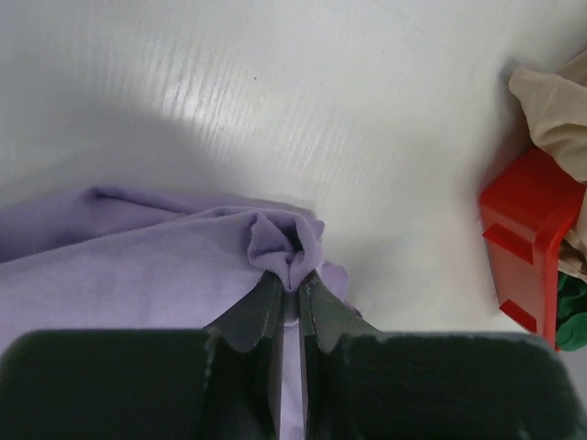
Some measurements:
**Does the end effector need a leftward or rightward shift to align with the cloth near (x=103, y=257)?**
left

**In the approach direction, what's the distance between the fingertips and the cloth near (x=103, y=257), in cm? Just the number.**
1.2

